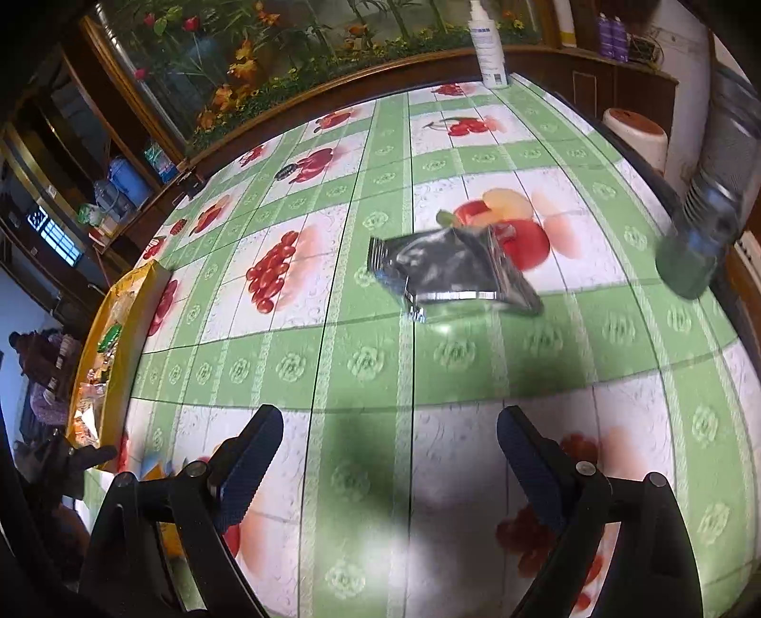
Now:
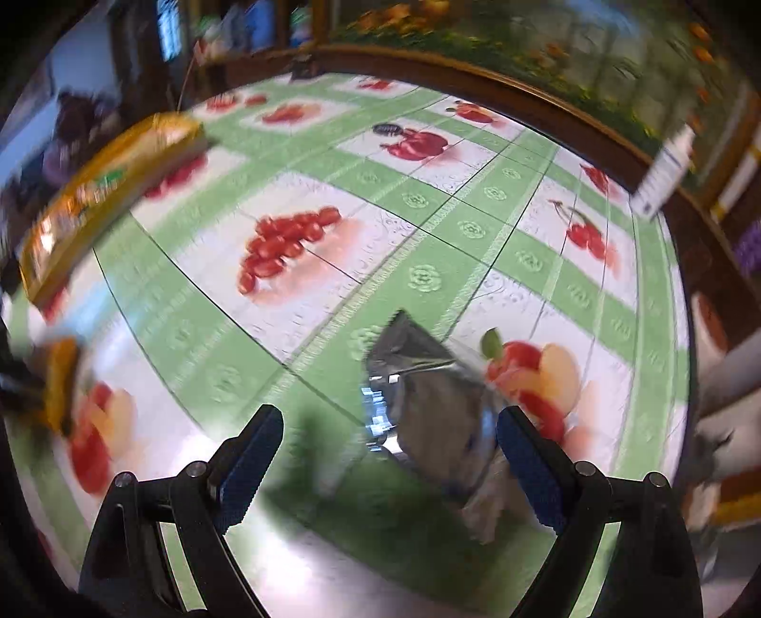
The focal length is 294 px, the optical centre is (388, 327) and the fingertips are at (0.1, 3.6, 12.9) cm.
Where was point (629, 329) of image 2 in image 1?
[538, 149]
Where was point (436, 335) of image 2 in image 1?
[407, 235]
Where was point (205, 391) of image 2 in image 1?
[281, 383]
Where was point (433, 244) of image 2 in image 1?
[366, 202]
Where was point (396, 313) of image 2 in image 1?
[371, 243]
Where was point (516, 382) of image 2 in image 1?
[480, 223]
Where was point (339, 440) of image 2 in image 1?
[392, 333]
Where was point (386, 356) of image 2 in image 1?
[384, 260]
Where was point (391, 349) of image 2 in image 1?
[384, 255]
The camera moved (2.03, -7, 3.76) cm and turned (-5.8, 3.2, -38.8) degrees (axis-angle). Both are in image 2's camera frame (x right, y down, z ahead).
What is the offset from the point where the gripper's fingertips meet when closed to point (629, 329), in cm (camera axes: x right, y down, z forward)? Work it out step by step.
Same point in image 1: (538, 149)
Lens distortion: too large to triangulate
Depth ≈ 18.3 cm
Right of the camera ≈ 20.1 cm
Down from the camera ≈ 0.1 cm
From the fingertips = (right, down, depth) − fingertips = (20.1, 0.1, 18.3) − (0.1, 3.6, 12.9) = (20.0, -3.5, 5.4) cm
Between the fingers? no
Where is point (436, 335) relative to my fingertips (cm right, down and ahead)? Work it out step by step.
Same point in image 1: (407, 235)
Lens distortion: small
With the camera's turn undone = (407, 235) rotated by (5.8, -3.2, 38.8) degrees = (457, 232)
Disparity in y = 232 − 335 = -103 px
Pixels from centre = 232 − 327 = -95 px
Depth = (focal length × move down − pixels from centre × move ahead) / disparity = (294 × (-7) − (-95) × 3.76) / (-103) = (-2058 − (-357.2)) / (-103) = -1700.8 / (-103) = 16.5 cm
Right of the camera = (x − centre x) × depth / focal length = (436 − 388) × 16.5 / 294 = 2.7 cm
Down from the camera = (y − centre y) × depth / focal length = (335 − 327) × 16.5 / 294 = 0.4 cm
From the fingertips = (right, down, depth) − fingertips = (2.7, 0.4, 16.5) − (0.1, 3.6, 12.9) = (2.6, -3.2, 3.6) cm
Between the fingers? no
